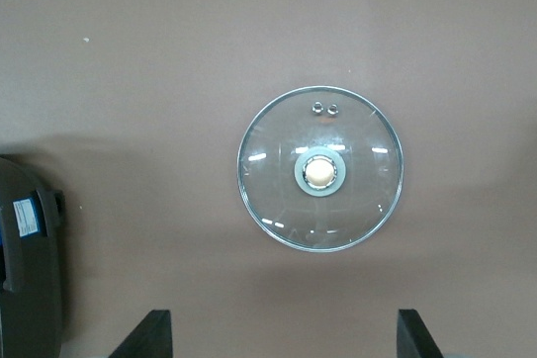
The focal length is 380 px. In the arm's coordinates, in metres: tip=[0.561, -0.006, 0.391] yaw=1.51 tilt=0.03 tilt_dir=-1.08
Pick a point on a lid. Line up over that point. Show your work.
Lid: at (320, 156)
Where the gripper would land: (308, 192)
Error right in the picture ≈ 0.018 m
Error up in the picture ≈ 0.047 m
Picture right, in the arm's axes = (cos(yaw), sin(yaw)) = (cos(1.51), sin(1.51)) = (0.061, 0.998)
Picture up, in the arm's axes = (-sin(yaw), cos(yaw)) = (-0.998, 0.061)
Move = error right × picture right + error up × picture up = 0.018 × (0.061, 0.998) + 0.047 × (-0.998, 0.061) = (-0.046, 0.021) m
Goal = tip + move = (0.561, -0.006) + (-0.046, 0.021) = (0.515, 0.015) m
Length of the move = √((-0.046)² + 0.021²) = 0.051 m
Lined up before the move (within 0.02 m)? 0.051 ≥ 0.02, so no
